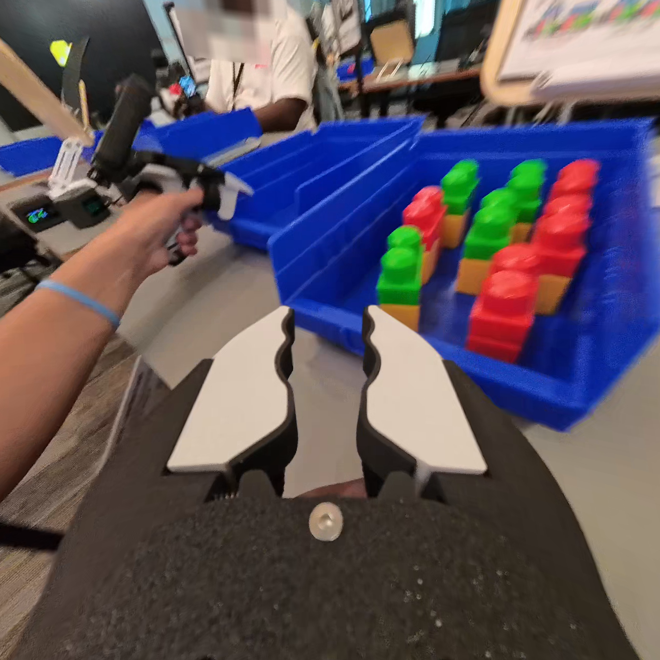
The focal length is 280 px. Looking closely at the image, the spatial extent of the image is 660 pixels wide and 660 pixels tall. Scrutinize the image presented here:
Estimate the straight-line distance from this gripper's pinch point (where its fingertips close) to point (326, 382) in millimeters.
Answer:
104

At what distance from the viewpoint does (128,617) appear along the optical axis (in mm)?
39

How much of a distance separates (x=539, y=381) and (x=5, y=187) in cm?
187.3

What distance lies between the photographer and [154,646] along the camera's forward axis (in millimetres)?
37

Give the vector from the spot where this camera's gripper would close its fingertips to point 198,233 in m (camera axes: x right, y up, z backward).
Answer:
(-0.244, 0.169, -0.371)

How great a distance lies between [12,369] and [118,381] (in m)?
1.320

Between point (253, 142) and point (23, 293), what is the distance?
2.477 m

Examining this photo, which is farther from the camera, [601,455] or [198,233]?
[198,233]

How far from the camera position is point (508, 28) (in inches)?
12.69

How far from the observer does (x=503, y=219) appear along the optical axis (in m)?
0.220

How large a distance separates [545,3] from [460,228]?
0.254 metres

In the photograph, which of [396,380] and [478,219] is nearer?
[396,380]

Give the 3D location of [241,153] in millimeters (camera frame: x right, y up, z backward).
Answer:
(-214, 429, -673)

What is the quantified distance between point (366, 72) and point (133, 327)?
3.177 m

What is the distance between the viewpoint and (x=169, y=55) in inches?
117.71

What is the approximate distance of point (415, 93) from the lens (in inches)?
85.82

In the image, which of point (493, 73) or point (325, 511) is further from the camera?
point (493, 73)

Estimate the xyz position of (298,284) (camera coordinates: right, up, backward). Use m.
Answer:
(-0.027, 0.039, -0.241)

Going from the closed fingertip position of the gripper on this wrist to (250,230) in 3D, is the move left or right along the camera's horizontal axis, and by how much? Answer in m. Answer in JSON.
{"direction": "left", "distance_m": 0.104}

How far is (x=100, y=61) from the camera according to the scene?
2582 mm

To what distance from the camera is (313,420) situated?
0.688 ft

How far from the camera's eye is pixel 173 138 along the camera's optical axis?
66.0 cm

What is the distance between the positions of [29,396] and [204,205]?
0.273 meters

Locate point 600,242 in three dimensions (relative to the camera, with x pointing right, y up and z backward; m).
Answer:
(0.207, 0.067, -0.212)

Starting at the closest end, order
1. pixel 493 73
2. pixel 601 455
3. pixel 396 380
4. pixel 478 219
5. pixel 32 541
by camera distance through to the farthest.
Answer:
pixel 396 380
pixel 601 455
pixel 478 219
pixel 493 73
pixel 32 541

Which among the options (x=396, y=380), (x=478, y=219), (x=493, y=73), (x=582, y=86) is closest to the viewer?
(x=396, y=380)

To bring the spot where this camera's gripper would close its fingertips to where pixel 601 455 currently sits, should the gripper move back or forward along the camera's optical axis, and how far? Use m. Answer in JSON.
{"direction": "forward", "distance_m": 0.018}
